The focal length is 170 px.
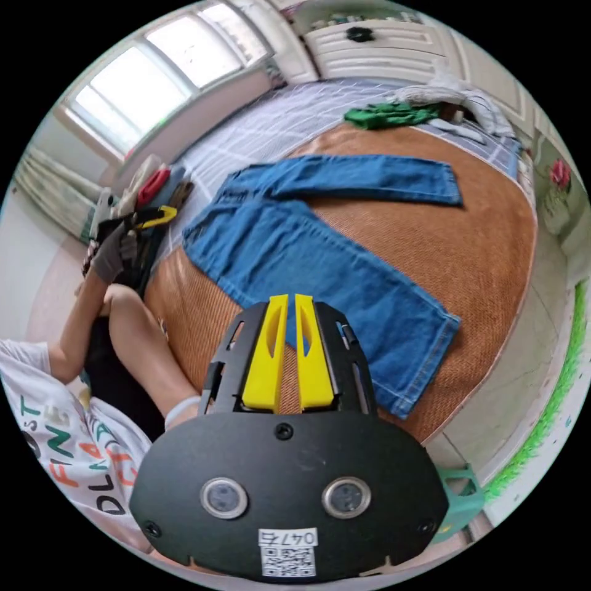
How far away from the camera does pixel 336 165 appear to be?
385 mm

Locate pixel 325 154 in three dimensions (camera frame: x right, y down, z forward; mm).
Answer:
(92, -468, 437)

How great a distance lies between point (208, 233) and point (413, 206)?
1.736 ft

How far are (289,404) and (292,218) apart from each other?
0.36m

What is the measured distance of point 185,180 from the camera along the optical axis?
656 mm

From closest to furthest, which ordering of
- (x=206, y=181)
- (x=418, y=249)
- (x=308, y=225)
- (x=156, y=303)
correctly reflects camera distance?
(x=418, y=249)
(x=308, y=225)
(x=156, y=303)
(x=206, y=181)

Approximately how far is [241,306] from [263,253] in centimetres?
11.9

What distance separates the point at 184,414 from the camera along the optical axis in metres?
0.24

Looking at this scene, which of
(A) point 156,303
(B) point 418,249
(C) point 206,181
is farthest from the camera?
(C) point 206,181

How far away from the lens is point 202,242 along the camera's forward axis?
1.447ft

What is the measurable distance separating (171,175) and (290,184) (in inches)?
26.66

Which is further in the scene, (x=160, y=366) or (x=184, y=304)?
(x=184, y=304)

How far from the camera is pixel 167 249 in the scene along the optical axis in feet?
1.80

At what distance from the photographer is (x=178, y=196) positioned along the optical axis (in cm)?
63.6

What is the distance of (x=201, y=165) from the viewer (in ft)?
2.66

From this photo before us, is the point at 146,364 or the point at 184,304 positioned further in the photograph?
the point at 184,304

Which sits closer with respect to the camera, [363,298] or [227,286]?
[363,298]

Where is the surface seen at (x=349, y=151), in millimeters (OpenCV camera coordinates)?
(164, -464, 408)

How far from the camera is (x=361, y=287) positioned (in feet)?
0.89

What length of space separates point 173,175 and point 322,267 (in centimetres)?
86.7

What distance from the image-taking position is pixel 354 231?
31.2 cm

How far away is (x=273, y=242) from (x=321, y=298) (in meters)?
0.16

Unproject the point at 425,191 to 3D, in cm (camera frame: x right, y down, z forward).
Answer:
(28.7, -24.1, 27.7)
